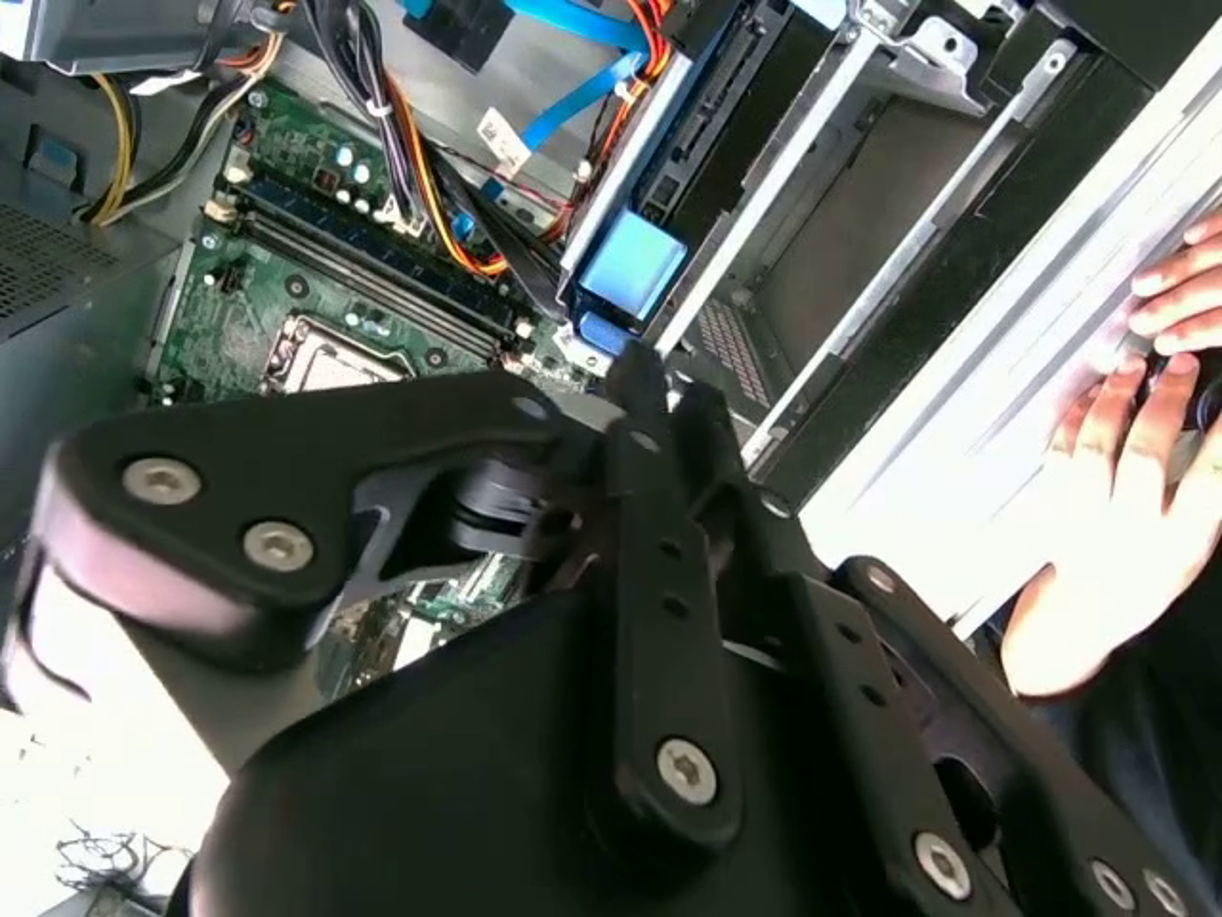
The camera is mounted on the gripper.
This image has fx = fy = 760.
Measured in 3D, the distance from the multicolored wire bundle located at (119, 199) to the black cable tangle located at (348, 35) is 15.1 cm.
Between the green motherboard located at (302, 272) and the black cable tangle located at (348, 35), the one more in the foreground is the black cable tangle.
